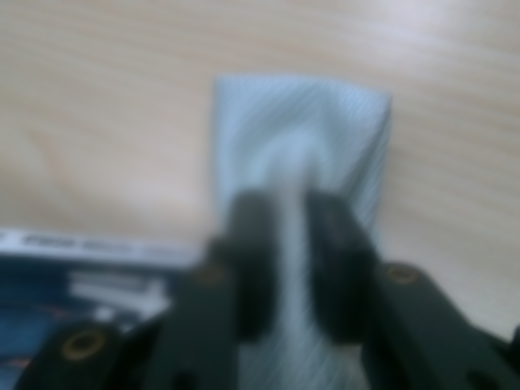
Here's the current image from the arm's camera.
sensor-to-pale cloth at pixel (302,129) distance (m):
0.11
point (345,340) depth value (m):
0.08
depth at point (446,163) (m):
0.14
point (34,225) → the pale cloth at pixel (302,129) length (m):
0.12
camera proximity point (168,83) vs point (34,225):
point (34,225)
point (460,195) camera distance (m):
0.13
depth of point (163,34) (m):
0.19
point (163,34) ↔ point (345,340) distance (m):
0.18
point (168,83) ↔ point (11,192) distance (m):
0.09
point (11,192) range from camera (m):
0.16
